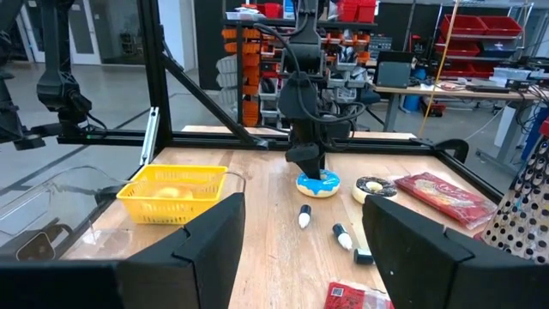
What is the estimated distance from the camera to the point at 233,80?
2672 millimetres

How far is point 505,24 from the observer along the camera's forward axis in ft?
12.349

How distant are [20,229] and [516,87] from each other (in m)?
3.004

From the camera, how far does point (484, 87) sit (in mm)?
2283

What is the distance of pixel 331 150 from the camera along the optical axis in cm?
74.1

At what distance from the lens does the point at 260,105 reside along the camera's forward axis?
2410 mm

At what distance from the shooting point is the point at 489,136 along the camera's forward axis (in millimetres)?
3315

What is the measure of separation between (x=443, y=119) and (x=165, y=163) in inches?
162.00

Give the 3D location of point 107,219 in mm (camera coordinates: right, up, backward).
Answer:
(-273, -104, -446)

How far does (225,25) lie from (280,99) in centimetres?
240.3

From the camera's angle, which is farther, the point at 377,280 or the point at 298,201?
the point at 298,201

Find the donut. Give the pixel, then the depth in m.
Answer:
[317, 182], 0.528 m

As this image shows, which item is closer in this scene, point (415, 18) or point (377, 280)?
point (377, 280)

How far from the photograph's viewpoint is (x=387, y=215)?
0.279ft

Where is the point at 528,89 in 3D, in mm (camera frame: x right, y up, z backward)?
(2001, 519, -2166)

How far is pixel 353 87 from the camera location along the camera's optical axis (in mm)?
2234

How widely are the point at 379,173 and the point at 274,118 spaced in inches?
70.31

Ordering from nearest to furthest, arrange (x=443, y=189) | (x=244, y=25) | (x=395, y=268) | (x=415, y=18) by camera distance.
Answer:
(x=395, y=268) → (x=443, y=189) → (x=244, y=25) → (x=415, y=18)
